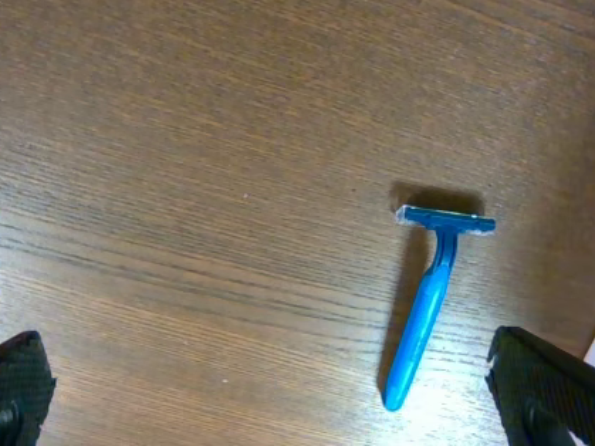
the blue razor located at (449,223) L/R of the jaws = right
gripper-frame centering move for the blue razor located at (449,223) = right by 0.078 metres, down by 0.031 metres
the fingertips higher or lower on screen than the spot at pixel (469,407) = higher
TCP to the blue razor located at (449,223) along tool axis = 0.107 metres
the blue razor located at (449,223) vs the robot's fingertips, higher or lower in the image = higher
